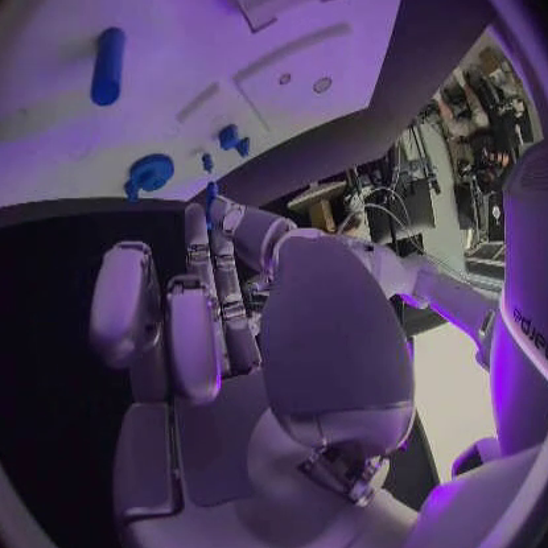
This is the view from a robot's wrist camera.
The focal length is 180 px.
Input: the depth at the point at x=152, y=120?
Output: Roughly 0.123m
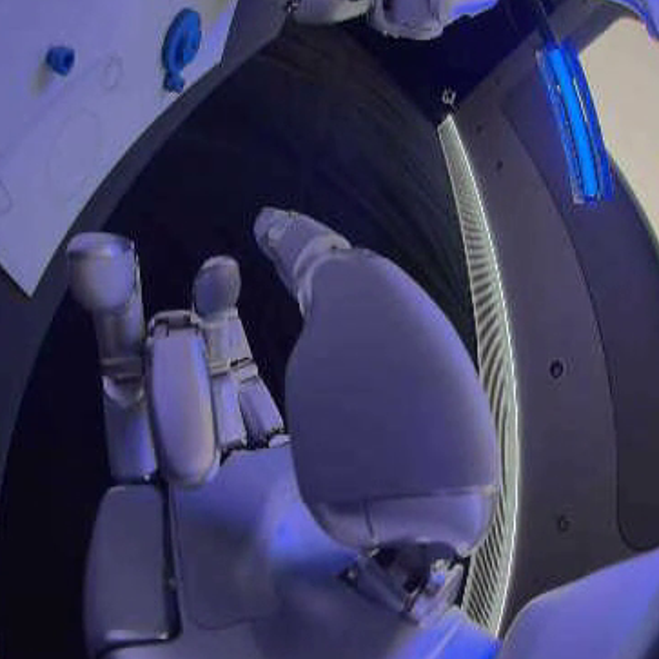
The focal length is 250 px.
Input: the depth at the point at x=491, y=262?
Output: Roughly 2.009m
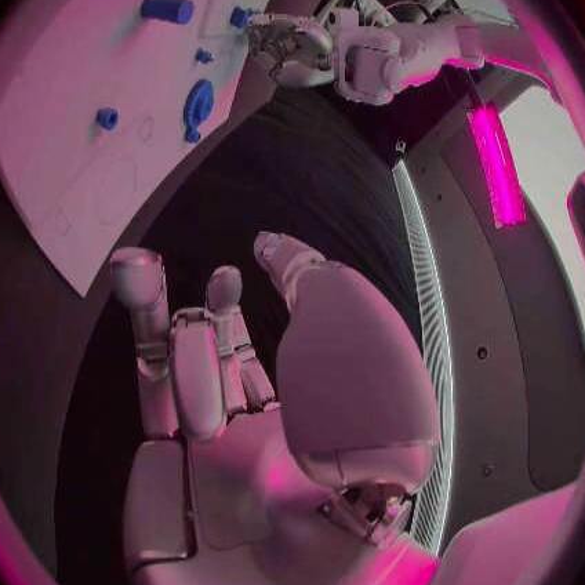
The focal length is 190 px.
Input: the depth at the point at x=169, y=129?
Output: Roughly 0.175m
